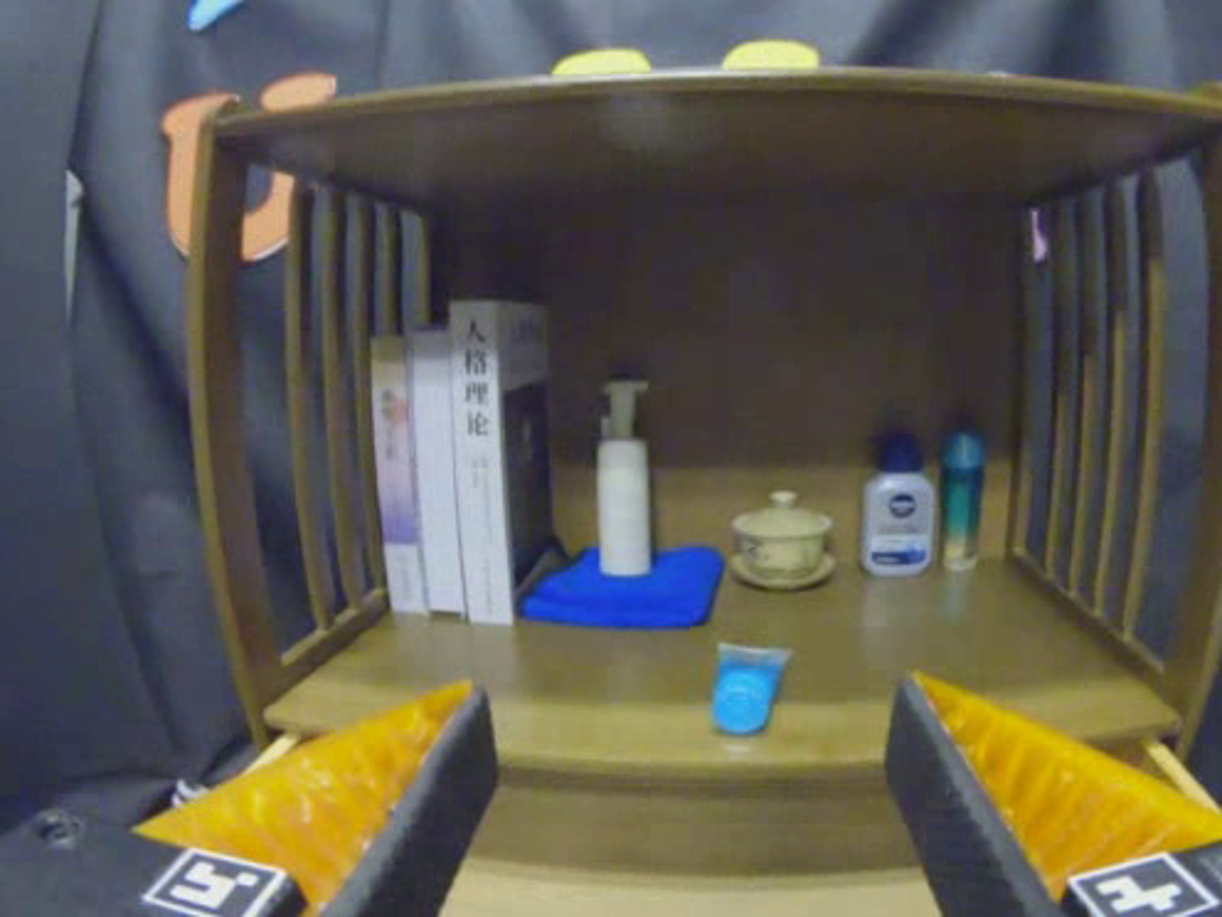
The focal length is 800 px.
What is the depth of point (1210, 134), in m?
0.347
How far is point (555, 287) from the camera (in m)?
0.691
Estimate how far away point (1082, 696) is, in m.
0.403
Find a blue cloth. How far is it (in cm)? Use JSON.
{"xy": [585, 600], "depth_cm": 56.6}
